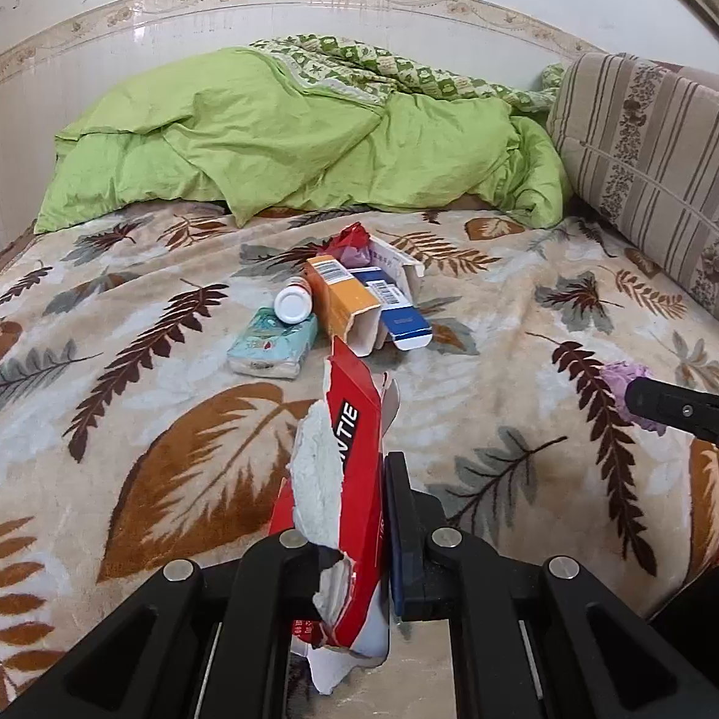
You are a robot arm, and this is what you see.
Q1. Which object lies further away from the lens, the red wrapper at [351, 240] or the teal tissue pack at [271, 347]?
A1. the red wrapper

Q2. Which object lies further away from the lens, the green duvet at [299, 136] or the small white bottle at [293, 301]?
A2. the green duvet

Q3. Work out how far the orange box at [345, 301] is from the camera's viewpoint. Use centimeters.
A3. approximately 27.7 cm

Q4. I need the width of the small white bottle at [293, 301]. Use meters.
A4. approximately 0.033 m

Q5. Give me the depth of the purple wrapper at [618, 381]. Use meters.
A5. approximately 0.284 m

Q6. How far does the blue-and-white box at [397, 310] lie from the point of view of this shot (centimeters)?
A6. approximately 29.8 cm

